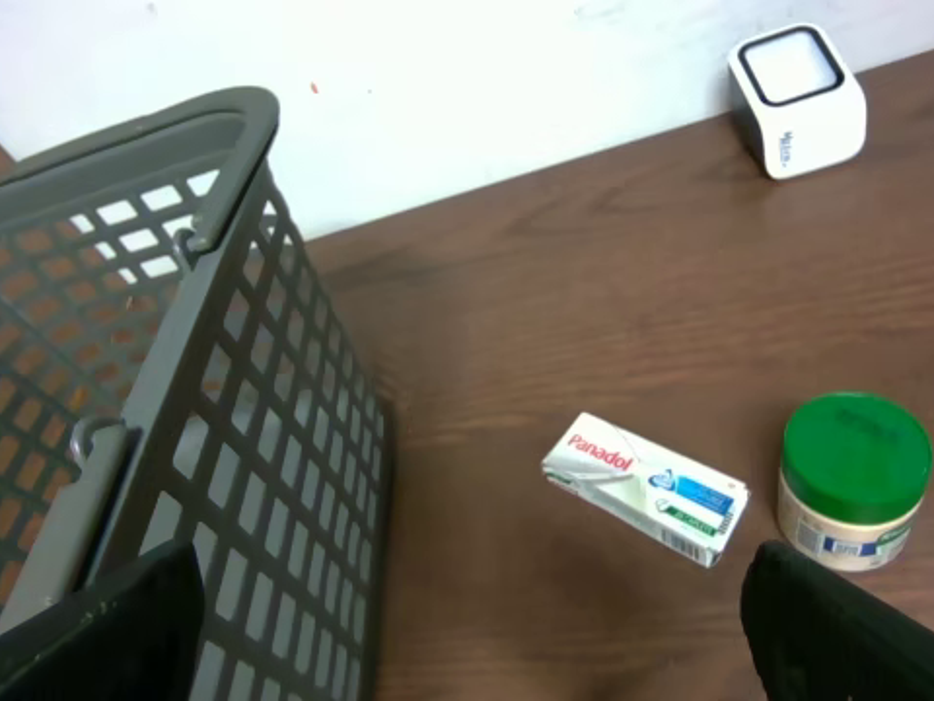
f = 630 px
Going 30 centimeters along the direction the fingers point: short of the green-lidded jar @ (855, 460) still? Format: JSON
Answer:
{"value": false}
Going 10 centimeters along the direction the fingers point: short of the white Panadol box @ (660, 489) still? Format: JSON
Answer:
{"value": true}
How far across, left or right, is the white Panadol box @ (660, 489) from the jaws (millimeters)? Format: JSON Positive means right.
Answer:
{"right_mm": 114}
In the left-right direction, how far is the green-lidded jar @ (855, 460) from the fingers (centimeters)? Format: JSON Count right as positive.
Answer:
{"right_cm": 18.7}
